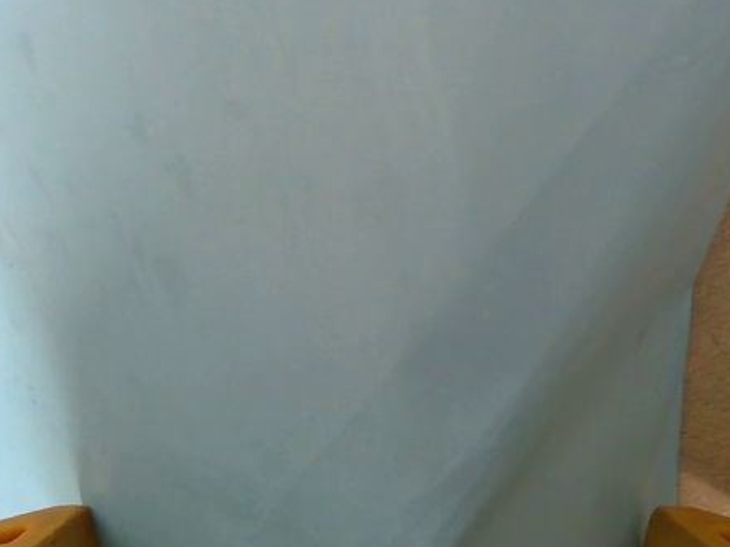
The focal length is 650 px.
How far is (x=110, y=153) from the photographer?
0.084m

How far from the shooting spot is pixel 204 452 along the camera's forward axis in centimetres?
8.2

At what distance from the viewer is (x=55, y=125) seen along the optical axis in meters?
0.088

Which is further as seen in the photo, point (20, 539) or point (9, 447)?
point (9, 447)

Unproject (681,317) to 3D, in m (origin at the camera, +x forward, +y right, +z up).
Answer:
(0.095, 0.047, -0.007)

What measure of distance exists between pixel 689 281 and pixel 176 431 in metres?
0.074

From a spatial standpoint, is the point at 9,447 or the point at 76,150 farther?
the point at 9,447

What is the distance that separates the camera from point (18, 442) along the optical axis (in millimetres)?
110

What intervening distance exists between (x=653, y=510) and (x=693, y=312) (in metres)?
0.031

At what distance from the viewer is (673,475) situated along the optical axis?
0.332ft

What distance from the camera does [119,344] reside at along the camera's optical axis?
0.087 metres

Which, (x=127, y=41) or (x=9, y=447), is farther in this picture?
(x=9, y=447)

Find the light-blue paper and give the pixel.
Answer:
(339, 273)

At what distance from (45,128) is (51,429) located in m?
0.046

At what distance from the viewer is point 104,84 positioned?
0.272 ft

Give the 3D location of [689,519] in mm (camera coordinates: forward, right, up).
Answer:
(84, 43, -33)

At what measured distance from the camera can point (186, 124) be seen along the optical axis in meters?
0.078
